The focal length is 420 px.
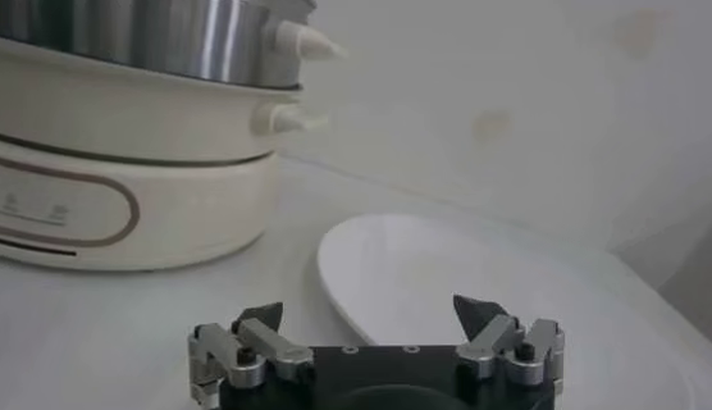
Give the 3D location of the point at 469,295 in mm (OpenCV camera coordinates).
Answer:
(109, 87, 407)

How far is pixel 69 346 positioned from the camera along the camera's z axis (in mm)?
233

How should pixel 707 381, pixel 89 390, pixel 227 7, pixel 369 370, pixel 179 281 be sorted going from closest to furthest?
pixel 369 370, pixel 89 390, pixel 227 7, pixel 179 281, pixel 707 381

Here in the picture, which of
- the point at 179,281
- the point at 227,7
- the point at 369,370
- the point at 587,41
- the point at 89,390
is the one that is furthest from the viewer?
the point at 587,41

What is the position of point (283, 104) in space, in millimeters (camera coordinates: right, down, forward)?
(-57, -79, 333)

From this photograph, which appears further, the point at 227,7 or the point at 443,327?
the point at 443,327

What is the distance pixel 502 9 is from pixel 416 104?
0.184 metres

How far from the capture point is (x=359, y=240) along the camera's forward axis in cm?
42.4

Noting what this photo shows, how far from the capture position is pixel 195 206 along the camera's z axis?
30.2 centimetres

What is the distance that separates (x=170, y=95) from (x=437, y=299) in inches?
10.69

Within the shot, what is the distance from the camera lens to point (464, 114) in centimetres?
67.7

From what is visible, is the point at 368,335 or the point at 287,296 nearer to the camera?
the point at 368,335

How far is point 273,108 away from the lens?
12.65 inches

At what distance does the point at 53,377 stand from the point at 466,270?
365 millimetres

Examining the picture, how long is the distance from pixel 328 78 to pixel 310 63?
0.039 metres

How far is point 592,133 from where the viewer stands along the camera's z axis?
25.66 inches

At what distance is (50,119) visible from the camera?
0.245m

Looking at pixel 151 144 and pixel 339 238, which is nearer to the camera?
pixel 151 144

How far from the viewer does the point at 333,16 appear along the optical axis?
68.2 centimetres

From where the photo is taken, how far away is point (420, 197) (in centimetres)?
70.8

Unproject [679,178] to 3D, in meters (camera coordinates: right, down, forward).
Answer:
(0.497, -0.040, 0.648)

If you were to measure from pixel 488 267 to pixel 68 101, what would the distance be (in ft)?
1.332
